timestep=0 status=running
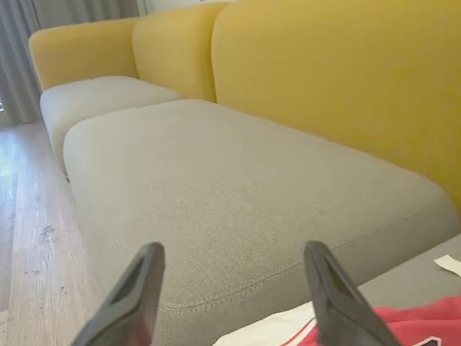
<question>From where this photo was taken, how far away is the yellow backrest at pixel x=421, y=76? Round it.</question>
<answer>67 cm</answer>
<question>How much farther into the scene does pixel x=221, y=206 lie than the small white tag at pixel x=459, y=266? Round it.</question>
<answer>19 cm</answer>
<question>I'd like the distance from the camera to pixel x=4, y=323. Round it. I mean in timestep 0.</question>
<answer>86 cm</answer>
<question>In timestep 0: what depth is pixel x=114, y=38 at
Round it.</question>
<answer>238 cm</answer>
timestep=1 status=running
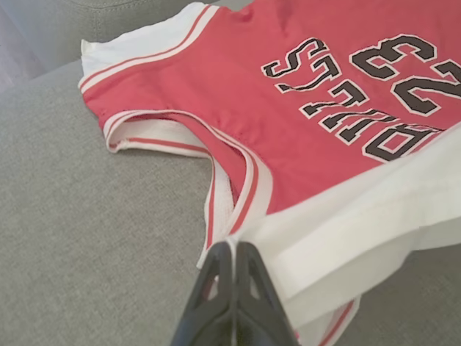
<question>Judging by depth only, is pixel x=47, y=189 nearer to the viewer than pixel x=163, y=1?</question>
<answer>yes</answer>
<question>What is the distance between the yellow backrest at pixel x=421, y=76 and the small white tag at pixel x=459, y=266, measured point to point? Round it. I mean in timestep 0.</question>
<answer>42 cm</answer>
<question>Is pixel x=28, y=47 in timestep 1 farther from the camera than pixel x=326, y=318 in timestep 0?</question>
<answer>yes</answer>
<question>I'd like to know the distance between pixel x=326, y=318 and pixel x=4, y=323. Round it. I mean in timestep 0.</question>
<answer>105 cm</answer>
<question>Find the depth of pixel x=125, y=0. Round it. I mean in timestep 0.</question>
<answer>318 cm</answer>
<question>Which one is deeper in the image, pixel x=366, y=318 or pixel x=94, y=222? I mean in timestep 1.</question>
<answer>pixel x=94, y=222</answer>
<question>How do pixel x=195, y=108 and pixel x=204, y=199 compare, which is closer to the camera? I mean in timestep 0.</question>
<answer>pixel x=204, y=199</answer>
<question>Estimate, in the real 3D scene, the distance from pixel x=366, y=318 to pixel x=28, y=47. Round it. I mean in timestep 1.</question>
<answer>114 cm</answer>
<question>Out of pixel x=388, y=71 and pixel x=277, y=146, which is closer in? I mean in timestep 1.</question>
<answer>pixel x=277, y=146</answer>
